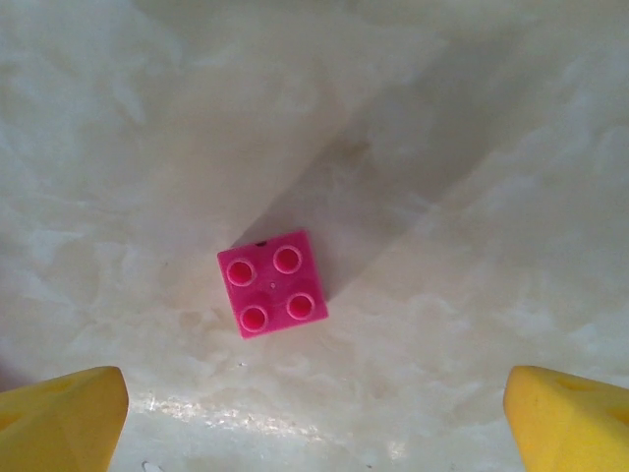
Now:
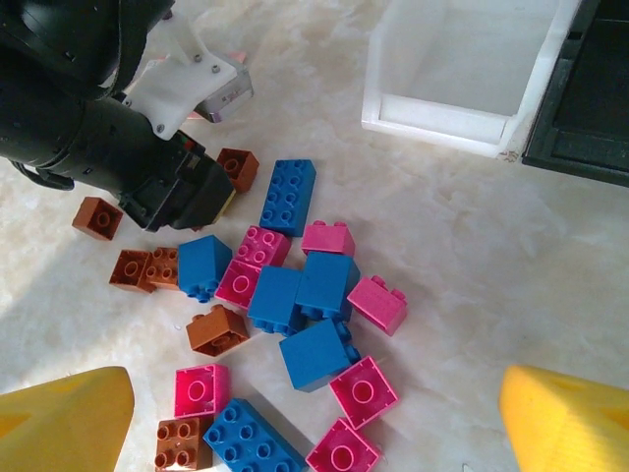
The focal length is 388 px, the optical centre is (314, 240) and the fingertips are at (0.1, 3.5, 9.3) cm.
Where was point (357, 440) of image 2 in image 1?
out of view
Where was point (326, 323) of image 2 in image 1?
out of view
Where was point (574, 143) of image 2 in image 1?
out of view
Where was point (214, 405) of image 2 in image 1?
out of view
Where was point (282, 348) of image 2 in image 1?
out of view
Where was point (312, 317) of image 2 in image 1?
out of view
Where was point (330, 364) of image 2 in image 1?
out of view
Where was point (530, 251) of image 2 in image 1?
[136, 113]
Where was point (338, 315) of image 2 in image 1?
out of view
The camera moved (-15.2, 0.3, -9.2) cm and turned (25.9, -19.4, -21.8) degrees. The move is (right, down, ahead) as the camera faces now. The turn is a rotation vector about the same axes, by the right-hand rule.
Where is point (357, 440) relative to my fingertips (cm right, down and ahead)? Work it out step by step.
In image 1: out of view, so can't triangulate
Estimated depth ≈ 22.5 cm
Right of the camera = (x - centre x) * depth / focal length = (357 - 314) * 22.5 / 388 = 2.5 cm
Down from the camera = (y - centre y) * depth / focal length = (440 - 240) * 22.5 / 388 = 11.6 cm
Offset = (right, down, depth) - fingertips = (2.5, 11.6, 22.5) - (0.1, 3.5, 9.3) = (2.4, 8.1, 13.2) cm
Between the fingers? no
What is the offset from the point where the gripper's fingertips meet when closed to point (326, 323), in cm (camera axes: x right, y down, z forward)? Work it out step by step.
In image 1: out of view, so can't triangulate
Estimated depth ≈ 24.8 cm
Right of the camera = (x - centre x) * depth / focal length = (326 - 314) * 24.8 / 388 = 0.8 cm
Down from the camera = (y - centre y) * depth / focal length = (323 - 240) * 24.8 / 388 = 5.3 cm
Offset = (right, down, depth) - fingertips = (0.8, 5.3, 24.8) - (0.1, 3.5, 9.3) = (0.7, 1.8, 15.5) cm
Between the fingers? no
